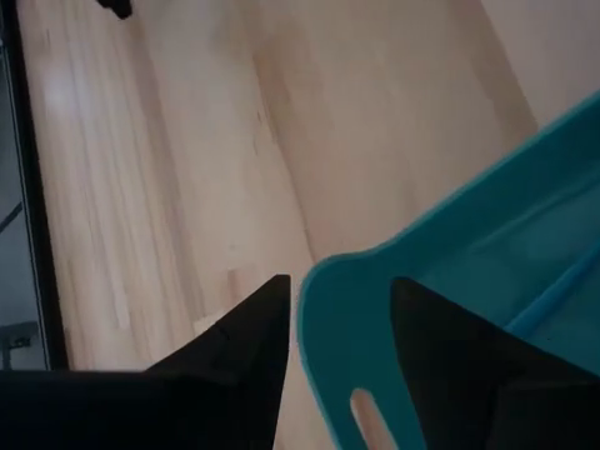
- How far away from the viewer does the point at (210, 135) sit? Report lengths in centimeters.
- 31.8 cm
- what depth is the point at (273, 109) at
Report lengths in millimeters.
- 277 mm
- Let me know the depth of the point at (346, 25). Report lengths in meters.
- 0.240 m
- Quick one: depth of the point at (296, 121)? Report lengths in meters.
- 0.264 m
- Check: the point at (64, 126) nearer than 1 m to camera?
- yes
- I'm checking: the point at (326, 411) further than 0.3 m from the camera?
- no
